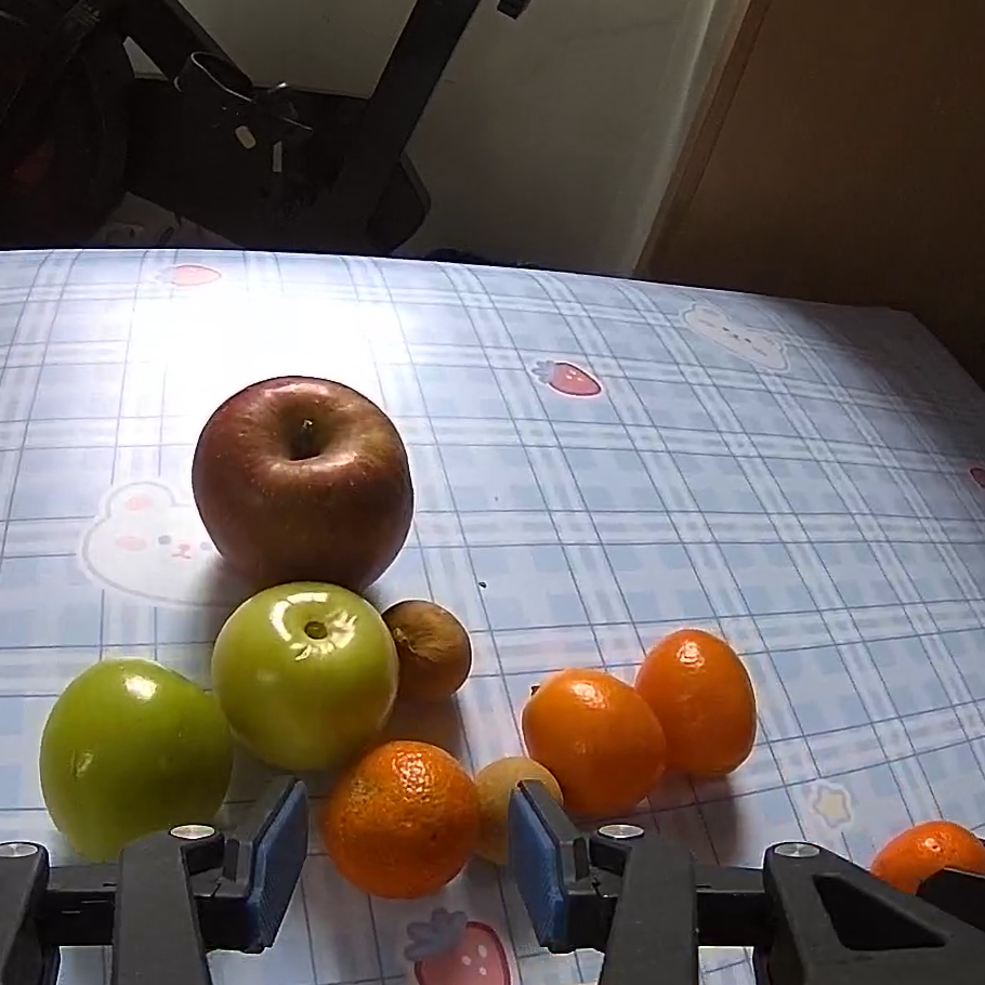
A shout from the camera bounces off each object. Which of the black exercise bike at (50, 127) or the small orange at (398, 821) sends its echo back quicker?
the small orange
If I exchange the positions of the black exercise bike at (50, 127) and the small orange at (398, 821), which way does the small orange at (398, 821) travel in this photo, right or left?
left
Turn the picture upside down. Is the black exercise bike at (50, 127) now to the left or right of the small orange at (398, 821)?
right
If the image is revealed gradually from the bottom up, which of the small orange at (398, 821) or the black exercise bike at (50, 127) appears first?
the small orange
